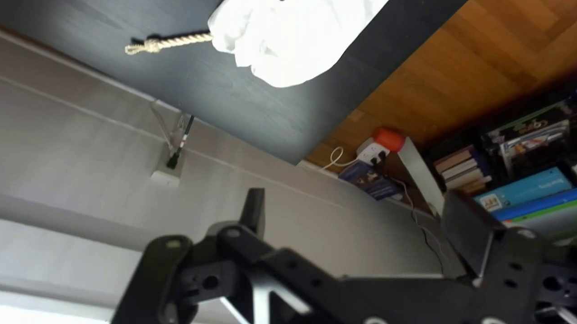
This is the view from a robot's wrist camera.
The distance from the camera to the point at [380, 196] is 178 cm.
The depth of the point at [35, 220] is 69 cm.
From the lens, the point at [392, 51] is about 58 cm away.
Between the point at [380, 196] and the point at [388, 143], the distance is 36 cm.
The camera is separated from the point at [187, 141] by 106 cm.
